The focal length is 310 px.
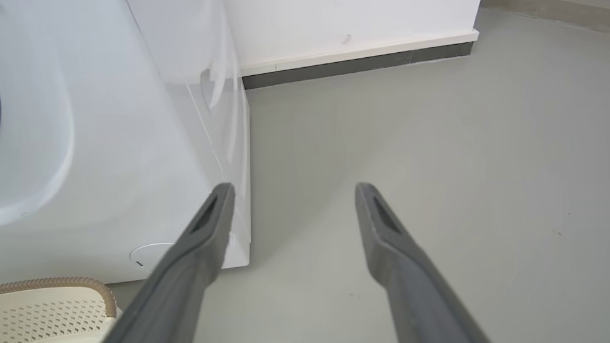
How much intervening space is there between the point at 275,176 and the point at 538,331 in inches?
20.52

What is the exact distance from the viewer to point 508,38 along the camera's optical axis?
97.8cm

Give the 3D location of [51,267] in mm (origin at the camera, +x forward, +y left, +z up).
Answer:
(436, 388, -148)

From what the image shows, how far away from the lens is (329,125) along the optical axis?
2.584 feet

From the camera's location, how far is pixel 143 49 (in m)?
0.229

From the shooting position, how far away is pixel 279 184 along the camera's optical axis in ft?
2.198

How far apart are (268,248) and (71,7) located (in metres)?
0.458

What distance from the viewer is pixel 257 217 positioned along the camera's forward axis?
0.615 metres

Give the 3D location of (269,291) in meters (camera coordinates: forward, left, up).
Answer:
(0.507, 0.060, -0.203)

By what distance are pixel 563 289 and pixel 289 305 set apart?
425mm

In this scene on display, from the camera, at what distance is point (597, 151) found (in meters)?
0.641

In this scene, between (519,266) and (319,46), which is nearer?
(519,266)

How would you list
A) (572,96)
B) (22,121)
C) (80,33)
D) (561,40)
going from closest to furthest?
(80,33), (22,121), (572,96), (561,40)

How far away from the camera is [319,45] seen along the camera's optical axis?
865 mm

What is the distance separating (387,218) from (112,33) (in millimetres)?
235

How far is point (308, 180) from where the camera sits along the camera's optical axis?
2.194 ft

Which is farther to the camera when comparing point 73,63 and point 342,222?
point 342,222

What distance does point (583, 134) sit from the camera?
2.227 feet

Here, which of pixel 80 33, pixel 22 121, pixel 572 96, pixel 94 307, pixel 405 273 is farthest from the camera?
pixel 572 96

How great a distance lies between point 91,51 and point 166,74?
5.9cm

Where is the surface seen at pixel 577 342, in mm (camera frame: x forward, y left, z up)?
(417, -381, -238)

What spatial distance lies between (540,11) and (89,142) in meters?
1.383

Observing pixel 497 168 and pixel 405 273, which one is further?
pixel 497 168
